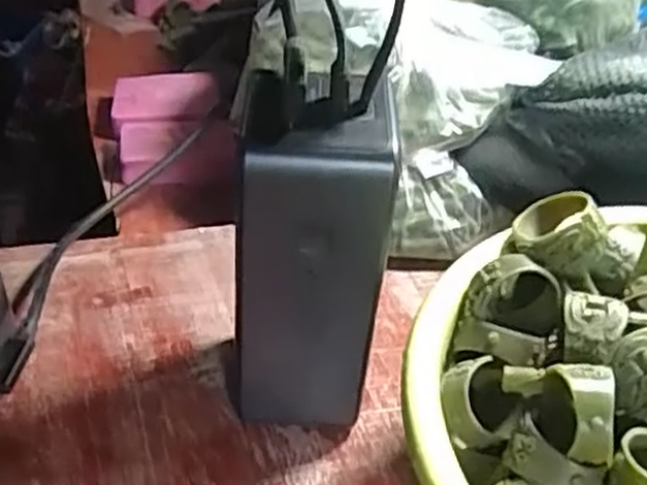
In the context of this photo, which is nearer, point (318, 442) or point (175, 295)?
point (318, 442)

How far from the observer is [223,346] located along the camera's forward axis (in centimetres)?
34.6

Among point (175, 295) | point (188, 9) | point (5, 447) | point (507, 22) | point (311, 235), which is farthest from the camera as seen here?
point (188, 9)

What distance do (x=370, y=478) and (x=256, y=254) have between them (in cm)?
10.4

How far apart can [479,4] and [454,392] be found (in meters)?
0.24

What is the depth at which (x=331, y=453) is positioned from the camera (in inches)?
12.11

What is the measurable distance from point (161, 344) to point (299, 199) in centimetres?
13.4

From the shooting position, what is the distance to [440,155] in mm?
383

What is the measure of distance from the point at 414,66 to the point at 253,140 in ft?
0.51

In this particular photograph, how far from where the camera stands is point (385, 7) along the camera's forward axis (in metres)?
0.39

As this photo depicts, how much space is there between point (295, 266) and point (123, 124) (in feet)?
0.87

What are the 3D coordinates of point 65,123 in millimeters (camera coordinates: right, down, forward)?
(-484, -223, 1481)

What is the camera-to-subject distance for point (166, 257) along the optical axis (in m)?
0.39

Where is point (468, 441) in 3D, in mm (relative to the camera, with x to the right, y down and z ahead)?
(44, 60, 244)

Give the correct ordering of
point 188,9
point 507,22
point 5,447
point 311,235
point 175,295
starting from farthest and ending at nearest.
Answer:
point 188,9 → point 507,22 → point 175,295 → point 5,447 → point 311,235

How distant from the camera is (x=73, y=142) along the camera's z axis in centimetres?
151.4

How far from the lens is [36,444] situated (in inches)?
11.75

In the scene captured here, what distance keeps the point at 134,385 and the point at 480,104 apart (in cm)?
20.6

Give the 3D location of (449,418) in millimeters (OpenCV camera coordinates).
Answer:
(37, 53, 241)

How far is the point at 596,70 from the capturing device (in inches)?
14.04

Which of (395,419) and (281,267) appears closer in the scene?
(281,267)

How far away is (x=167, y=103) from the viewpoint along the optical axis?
50.6cm
